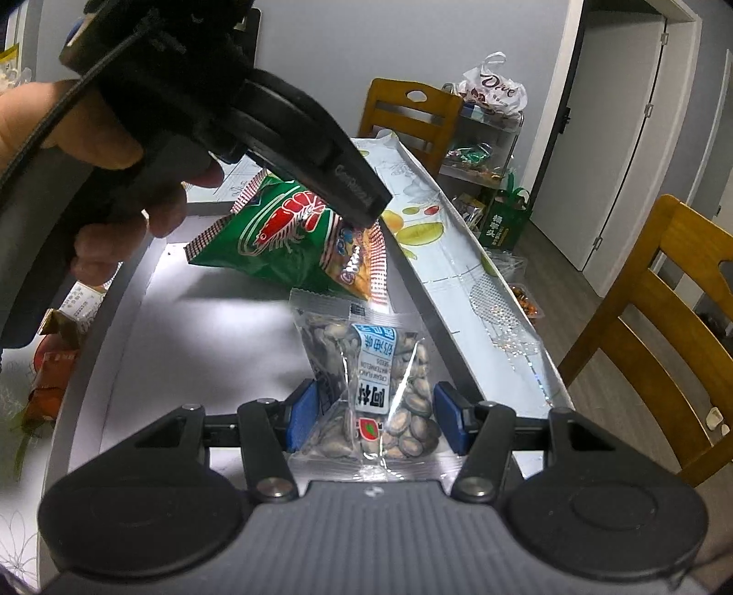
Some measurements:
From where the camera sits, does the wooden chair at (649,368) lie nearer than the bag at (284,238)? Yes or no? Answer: no
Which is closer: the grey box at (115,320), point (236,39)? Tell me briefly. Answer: That would be the grey box at (115,320).
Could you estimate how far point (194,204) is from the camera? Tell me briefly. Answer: About 0.251m.
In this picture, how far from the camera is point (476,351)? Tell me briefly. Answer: About 0.207m from the camera.
